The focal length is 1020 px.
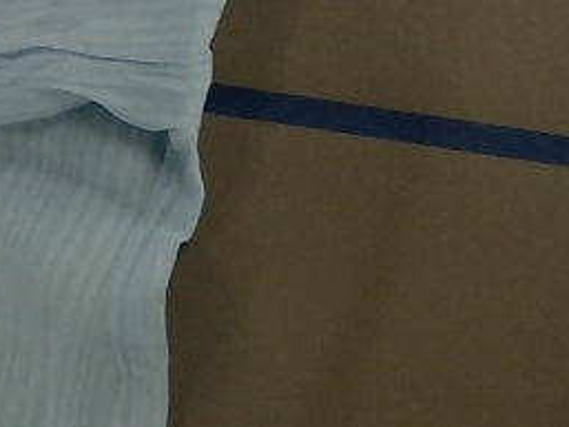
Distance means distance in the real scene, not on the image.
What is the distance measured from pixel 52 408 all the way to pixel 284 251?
85 mm

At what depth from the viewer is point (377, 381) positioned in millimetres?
323

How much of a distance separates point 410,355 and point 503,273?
0.039 m

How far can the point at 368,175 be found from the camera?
0.324m

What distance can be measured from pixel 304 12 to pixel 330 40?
13 millimetres

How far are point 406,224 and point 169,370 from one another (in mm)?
87

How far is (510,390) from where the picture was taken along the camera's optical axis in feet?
1.058

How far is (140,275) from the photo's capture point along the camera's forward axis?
1.014 ft

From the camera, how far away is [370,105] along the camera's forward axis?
32.4 centimetres

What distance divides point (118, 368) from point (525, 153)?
0.470 ft

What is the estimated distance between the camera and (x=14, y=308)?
1.048 feet

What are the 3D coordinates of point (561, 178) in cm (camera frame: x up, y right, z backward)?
(1.1, 8.9, -32.3)

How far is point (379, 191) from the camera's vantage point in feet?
1.063

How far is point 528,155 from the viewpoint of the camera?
32.4 centimetres

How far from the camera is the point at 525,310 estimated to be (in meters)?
0.323

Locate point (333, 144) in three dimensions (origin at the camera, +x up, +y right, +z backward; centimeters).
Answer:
(2.2, 1.5, -32.4)

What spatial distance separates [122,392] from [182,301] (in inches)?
1.27

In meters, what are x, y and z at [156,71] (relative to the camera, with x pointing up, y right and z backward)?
(0.042, -0.038, -0.306)
